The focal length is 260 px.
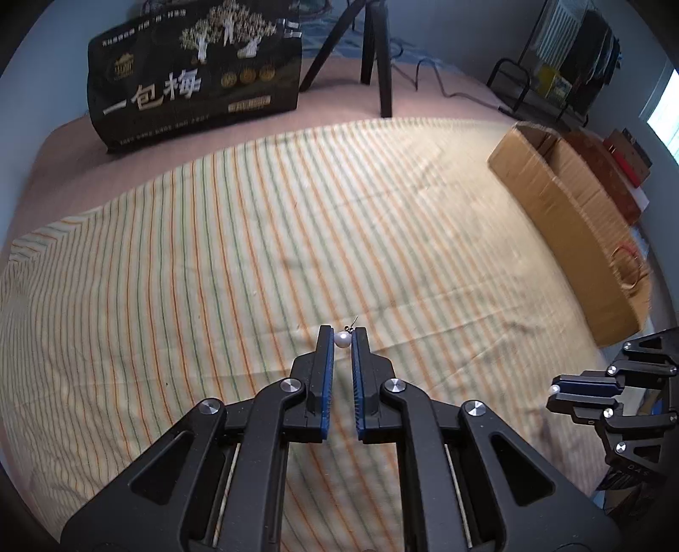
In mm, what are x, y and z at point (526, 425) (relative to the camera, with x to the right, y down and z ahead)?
(133, 112, 124)

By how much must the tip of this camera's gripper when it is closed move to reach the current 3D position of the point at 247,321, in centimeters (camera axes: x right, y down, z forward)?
(-5.2, -0.5, 0.8)

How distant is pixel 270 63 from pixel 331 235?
0.643 ft

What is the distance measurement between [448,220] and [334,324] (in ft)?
0.42

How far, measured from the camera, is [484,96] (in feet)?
1.41

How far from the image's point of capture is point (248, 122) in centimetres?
23.6

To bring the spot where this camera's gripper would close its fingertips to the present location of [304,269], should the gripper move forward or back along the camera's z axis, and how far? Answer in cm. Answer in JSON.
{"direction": "forward", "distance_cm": 2.9}

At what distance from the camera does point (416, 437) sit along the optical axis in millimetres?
57

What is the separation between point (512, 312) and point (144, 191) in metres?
0.31

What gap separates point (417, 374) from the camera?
0.14 metres

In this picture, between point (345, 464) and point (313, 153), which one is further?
point (313, 153)

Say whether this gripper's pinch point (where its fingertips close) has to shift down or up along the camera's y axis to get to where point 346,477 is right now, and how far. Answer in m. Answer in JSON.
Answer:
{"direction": "down", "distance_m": 0.075}

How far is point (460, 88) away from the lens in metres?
0.41

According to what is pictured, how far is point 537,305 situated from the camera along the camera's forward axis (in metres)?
0.17

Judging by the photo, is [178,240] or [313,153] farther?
[313,153]

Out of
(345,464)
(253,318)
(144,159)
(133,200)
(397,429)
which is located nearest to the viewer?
(397,429)

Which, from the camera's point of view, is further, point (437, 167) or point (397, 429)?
point (437, 167)

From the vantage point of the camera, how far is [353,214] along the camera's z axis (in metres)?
0.19

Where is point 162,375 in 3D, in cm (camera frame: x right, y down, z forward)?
(-10.0, 6.1, 11.4)

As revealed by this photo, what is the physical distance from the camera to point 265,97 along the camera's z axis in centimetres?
22.6

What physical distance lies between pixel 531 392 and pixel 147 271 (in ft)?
0.93

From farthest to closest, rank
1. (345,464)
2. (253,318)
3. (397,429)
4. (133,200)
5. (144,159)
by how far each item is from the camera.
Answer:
(144,159) → (133,200) → (253,318) → (345,464) → (397,429)

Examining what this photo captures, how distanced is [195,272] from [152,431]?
10.3 cm

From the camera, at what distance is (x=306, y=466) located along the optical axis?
0.11 meters

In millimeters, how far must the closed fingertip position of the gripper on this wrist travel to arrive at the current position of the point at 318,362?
39

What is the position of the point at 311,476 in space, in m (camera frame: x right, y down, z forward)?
(-0.014, 0.108, 0.103)

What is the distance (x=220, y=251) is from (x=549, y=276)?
0.28 meters
